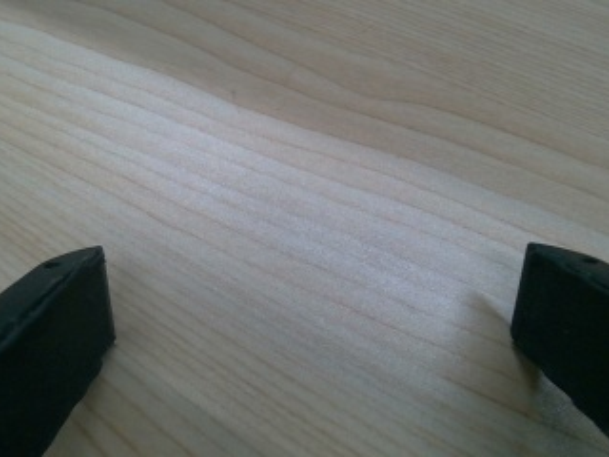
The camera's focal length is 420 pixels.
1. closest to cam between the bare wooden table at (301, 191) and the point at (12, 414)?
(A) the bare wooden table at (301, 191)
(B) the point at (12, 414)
(B) the point at (12, 414)
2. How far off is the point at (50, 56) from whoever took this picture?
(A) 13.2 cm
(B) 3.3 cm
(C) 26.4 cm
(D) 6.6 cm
(A) 13.2 cm
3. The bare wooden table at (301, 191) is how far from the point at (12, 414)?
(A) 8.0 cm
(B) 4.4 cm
(A) 8.0 cm
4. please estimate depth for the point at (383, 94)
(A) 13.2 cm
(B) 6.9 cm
(A) 13.2 cm
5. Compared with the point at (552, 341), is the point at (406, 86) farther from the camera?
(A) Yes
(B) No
(A) Yes
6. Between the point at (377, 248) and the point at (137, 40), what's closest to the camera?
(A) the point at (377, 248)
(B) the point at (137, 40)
(A) the point at (377, 248)
